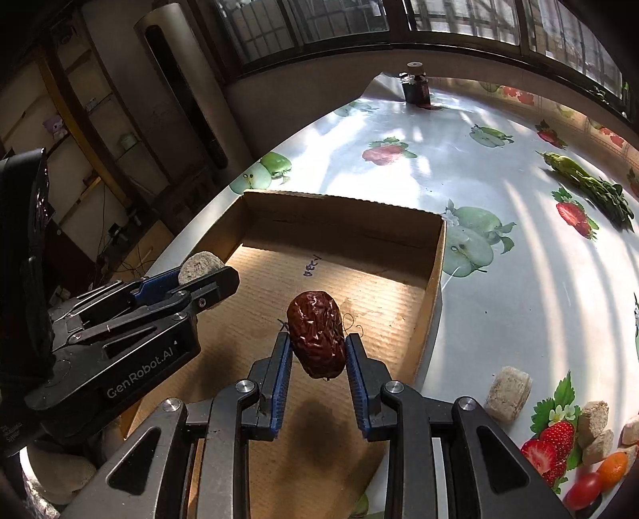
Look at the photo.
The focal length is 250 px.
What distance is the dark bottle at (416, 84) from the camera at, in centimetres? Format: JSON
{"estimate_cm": 35.1}

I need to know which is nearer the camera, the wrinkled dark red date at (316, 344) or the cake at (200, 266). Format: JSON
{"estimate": "wrinkled dark red date"}

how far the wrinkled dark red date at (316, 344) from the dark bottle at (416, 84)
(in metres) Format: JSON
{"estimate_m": 0.524}

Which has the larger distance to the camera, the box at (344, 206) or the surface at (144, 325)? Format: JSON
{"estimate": "box at (344, 206)"}

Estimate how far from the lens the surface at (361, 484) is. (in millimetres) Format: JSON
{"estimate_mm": 105}

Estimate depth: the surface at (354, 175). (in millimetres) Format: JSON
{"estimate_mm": 277}

